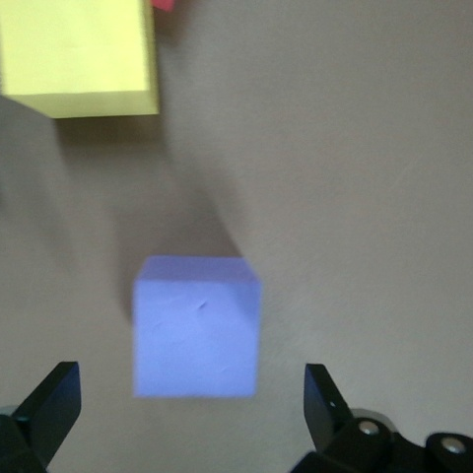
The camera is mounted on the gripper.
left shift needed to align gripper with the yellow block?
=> Yes
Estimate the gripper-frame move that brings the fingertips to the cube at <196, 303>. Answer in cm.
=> Move 0.1 centimetres to the right, 3.1 centimetres up and 2.1 centimetres forward.
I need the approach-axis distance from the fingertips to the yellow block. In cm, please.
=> Estimated 1.2 centimetres.
